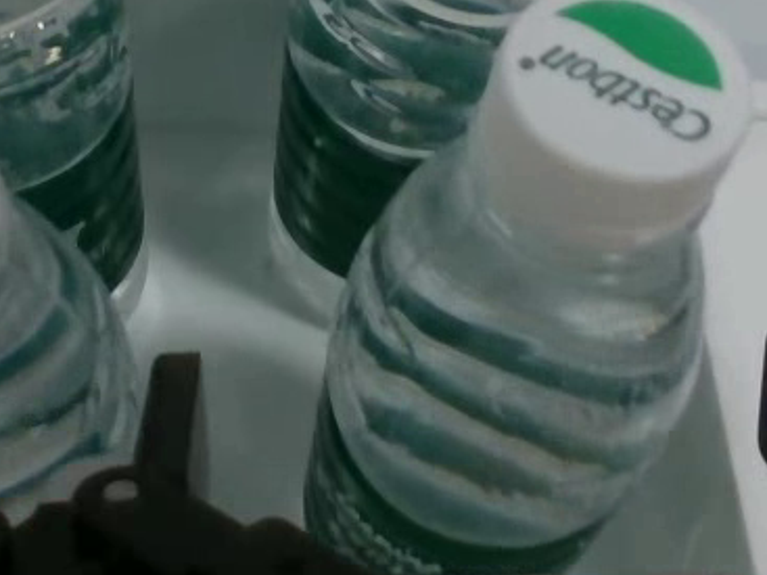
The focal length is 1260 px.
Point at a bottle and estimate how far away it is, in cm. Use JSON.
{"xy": [515, 350], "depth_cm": 18.5}
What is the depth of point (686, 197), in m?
0.157
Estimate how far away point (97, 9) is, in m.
0.241
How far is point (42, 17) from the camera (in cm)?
23.0
